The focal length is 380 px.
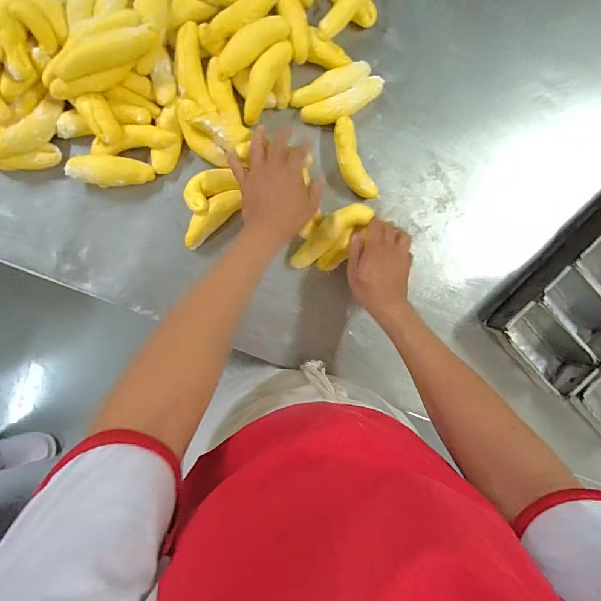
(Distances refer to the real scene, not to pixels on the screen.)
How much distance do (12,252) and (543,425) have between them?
90.5 centimetres

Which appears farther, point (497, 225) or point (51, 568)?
point (497, 225)

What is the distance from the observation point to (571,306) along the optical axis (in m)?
0.643

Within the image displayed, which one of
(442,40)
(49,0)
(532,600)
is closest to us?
(532,600)

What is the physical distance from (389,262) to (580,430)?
0.493 meters

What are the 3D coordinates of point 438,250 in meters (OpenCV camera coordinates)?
(0.220, -0.080, 0.603)

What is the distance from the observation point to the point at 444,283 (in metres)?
0.608

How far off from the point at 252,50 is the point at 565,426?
2.616ft

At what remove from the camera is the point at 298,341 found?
0.595 metres

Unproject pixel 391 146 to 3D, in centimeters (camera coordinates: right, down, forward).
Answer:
(14.3, -24.3, 59.6)

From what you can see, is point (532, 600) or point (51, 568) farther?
point (51, 568)

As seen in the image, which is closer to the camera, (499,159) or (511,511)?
(511,511)

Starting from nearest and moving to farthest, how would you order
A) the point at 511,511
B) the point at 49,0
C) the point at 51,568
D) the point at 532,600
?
the point at 532,600 < the point at 51,568 < the point at 511,511 < the point at 49,0

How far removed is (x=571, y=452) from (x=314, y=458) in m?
0.620

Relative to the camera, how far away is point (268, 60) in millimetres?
513

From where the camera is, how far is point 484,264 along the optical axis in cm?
61.0

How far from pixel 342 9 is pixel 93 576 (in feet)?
2.185

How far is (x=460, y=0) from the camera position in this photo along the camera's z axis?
1.912 ft

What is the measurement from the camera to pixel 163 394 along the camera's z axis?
1.081ft

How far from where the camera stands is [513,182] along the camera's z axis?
0.618 metres

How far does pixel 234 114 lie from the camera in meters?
0.534

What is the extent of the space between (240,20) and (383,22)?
0.223 meters

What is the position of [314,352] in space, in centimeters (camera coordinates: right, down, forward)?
(2.2, 8.3, 59.8)
